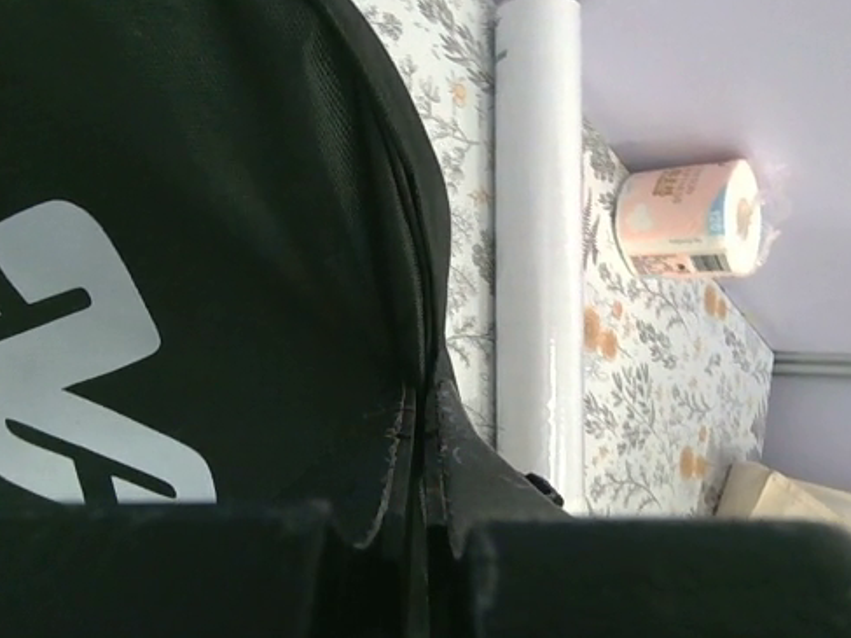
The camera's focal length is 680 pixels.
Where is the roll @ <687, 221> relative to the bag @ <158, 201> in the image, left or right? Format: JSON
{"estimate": "right"}

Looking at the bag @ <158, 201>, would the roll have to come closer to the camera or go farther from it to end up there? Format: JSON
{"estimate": "closer"}

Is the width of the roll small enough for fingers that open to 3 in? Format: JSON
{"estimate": false}

